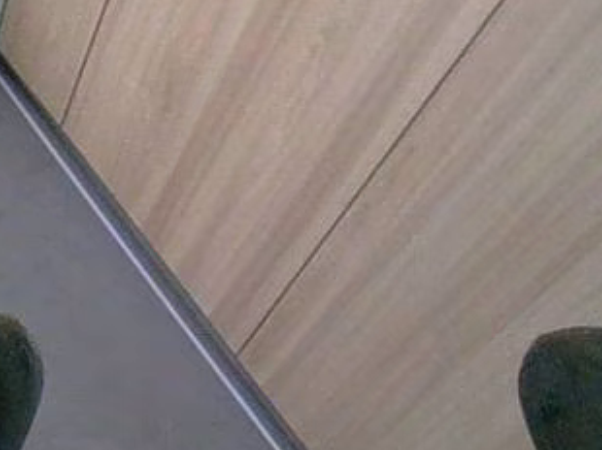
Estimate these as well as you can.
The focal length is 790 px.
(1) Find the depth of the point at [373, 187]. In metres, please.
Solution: 0.896
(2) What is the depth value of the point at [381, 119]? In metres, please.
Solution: 0.872
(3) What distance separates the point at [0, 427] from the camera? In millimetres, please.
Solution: 90
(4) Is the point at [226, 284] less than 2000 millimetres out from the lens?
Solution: Yes
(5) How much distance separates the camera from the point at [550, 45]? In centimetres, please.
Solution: 73.9
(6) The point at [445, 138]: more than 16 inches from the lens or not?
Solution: Yes
